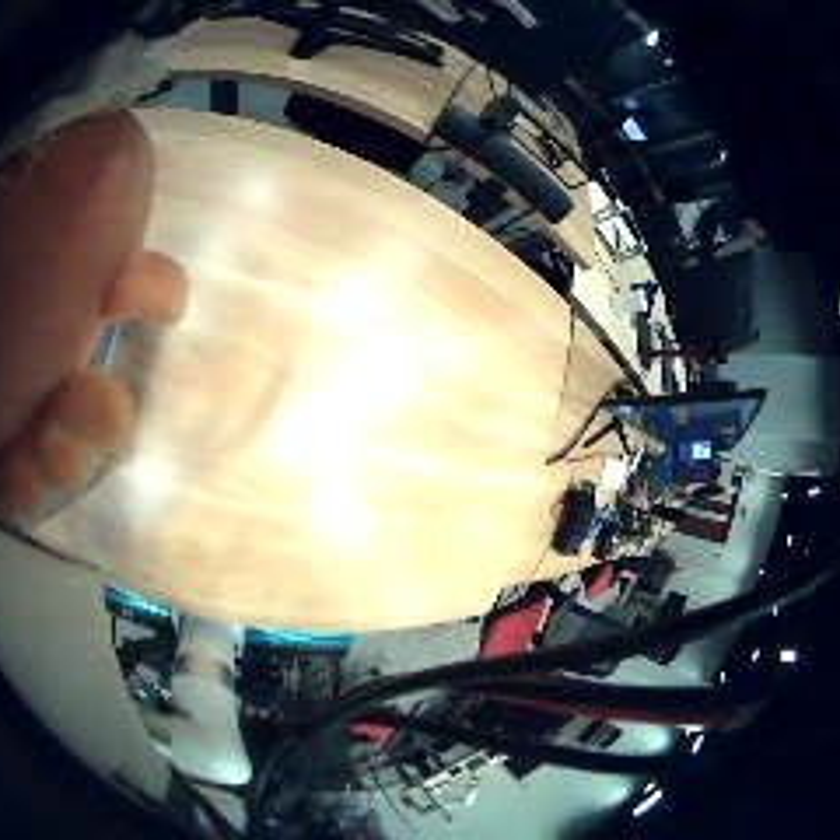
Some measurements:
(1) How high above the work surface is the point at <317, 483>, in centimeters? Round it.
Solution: 0 cm
